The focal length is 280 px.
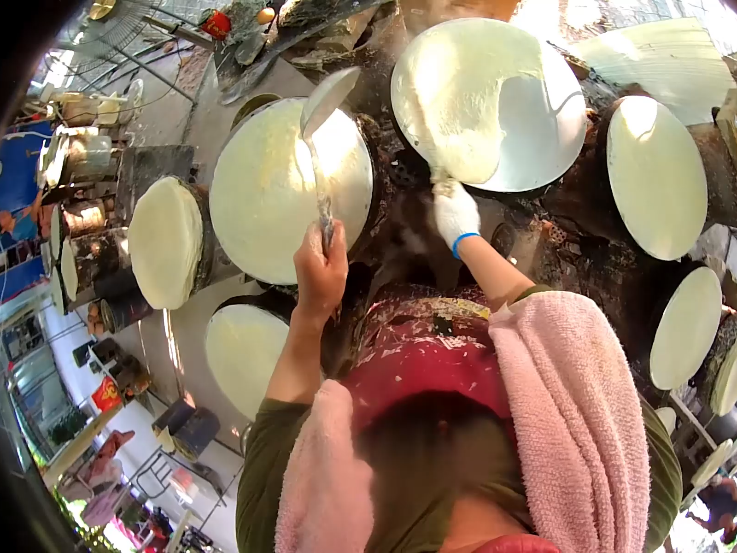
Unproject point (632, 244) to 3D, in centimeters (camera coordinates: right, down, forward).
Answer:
(57.2, -8.5, 41.7)

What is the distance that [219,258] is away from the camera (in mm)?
779

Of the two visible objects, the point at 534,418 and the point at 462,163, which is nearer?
the point at 534,418

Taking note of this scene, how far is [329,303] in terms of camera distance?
13.15 inches

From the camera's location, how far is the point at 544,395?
0.174 m

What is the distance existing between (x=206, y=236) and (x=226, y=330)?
0.262m

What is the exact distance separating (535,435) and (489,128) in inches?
18.58

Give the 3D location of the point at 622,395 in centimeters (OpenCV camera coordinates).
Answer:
(19.4, 9.1, 13.7)

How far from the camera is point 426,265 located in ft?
4.103

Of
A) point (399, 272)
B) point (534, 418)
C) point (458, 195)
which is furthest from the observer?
point (399, 272)

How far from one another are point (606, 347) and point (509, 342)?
105 millimetres

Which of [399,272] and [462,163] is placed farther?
[399,272]

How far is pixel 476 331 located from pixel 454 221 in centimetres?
17.4

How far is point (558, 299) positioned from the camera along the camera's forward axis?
255 millimetres

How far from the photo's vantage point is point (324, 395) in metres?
0.223

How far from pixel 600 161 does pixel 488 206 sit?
75.0 centimetres

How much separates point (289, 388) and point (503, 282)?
1.077 feet

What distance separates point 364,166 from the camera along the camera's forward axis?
48.9cm

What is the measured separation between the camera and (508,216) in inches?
46.17

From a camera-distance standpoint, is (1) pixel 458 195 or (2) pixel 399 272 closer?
(1) pixel 458 195

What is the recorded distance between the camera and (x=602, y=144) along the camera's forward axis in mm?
387

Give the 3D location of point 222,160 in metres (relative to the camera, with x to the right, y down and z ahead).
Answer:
(-0.336, -0.263, 0.543)

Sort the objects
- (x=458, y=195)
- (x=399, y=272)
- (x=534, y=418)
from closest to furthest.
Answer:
(x=534, y=418), (x=458, y=195), (x=399, y=272)
